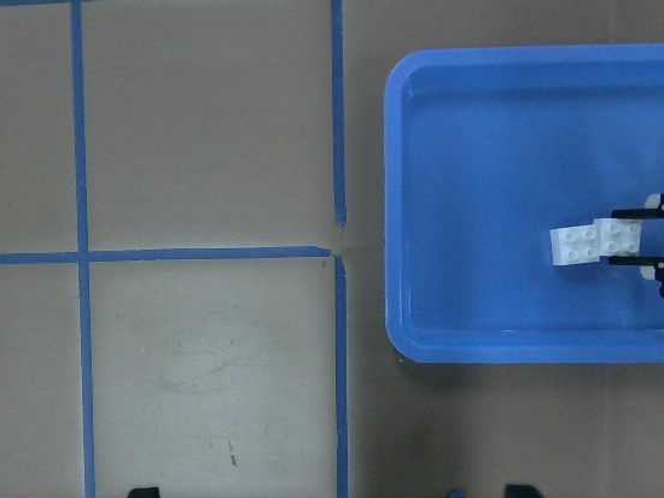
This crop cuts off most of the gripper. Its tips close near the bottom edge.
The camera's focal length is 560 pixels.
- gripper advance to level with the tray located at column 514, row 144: 36 cm
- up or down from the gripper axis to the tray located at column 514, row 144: Up
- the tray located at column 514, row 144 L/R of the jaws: Right
